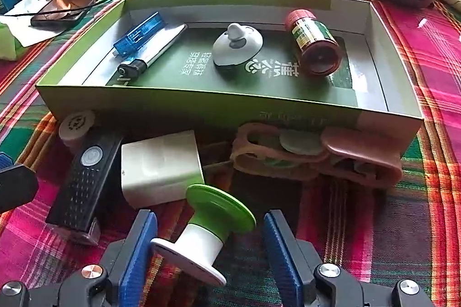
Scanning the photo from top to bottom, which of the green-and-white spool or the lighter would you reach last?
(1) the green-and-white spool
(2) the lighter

1

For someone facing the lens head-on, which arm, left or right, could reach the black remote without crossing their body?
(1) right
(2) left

1

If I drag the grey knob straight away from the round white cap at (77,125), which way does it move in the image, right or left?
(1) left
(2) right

2

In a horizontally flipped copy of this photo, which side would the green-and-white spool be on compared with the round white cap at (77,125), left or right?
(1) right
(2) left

2

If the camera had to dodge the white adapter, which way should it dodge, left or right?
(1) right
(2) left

1

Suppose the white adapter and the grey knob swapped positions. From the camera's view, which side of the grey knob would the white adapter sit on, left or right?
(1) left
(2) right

2

